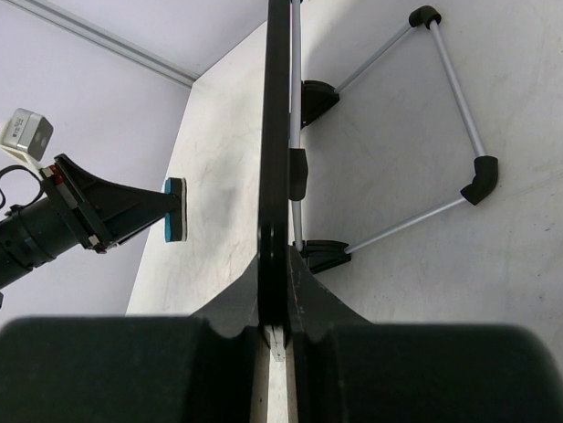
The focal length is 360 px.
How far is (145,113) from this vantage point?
80.6cm

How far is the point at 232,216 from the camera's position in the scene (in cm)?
44.1

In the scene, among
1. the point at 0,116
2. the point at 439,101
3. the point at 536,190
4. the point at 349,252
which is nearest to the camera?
the point at 536,190

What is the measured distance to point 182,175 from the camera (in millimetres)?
677

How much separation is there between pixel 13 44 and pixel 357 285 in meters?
0.80

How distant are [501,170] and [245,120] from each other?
0.36 meters

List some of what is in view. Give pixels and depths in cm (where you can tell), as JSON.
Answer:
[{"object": "wire stand", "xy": [443, 145]}, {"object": "eraser", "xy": [176, 222], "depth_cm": 38.6}]

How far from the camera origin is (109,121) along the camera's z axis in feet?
2.52

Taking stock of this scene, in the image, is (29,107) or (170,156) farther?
(170,156)

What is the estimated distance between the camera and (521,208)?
6.68 inches

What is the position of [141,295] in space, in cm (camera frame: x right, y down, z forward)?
(-27.2, 16.4, 69.0)

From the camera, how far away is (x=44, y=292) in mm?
715

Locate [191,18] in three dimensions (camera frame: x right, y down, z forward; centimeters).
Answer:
(-15.7, -33.4, 61.5)

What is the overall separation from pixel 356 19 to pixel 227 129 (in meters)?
0.26

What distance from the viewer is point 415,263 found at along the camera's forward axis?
0.21 meters

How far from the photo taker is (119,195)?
0.36m

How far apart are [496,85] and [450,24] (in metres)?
0.07

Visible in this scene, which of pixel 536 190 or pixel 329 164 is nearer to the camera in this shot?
pixel 536 190
